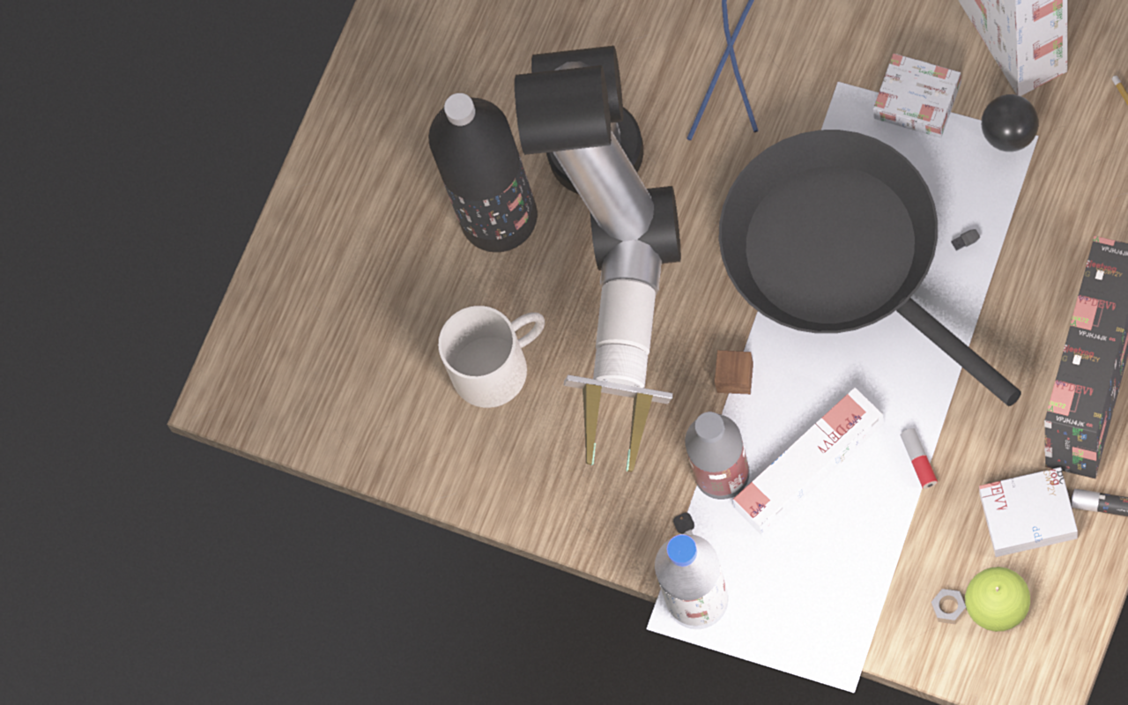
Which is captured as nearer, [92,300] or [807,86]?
[807,86]

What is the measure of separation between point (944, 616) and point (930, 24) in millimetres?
694

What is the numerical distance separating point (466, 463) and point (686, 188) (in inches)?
15.67

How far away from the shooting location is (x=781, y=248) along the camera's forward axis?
4366mm

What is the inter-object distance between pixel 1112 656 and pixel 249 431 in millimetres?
1302

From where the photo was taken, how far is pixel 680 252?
4274 millimetres

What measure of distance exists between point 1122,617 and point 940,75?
100.7 cm

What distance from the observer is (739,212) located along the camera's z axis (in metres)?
4.366

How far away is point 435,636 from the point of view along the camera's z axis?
17.045 feet

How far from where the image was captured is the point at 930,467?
4.249 m

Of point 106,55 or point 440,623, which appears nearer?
point 440,623

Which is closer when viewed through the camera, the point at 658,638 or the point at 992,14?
the point at 992,14

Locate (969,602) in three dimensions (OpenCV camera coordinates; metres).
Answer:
(0.427, 0.263, 4.161)

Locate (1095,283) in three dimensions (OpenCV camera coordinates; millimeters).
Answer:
(557, -72, 4146)

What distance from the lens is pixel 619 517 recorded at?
4.288 metres

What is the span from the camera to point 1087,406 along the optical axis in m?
4.102

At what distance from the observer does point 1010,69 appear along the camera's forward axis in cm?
436.2
